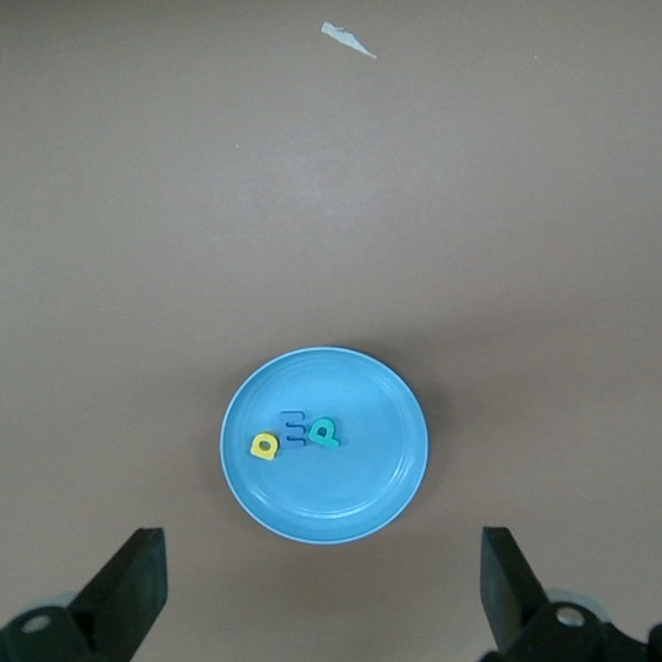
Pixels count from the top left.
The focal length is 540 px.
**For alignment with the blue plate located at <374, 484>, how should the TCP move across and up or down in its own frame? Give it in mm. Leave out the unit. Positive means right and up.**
[25, -117]

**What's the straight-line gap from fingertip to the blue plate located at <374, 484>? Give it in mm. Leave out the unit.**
380

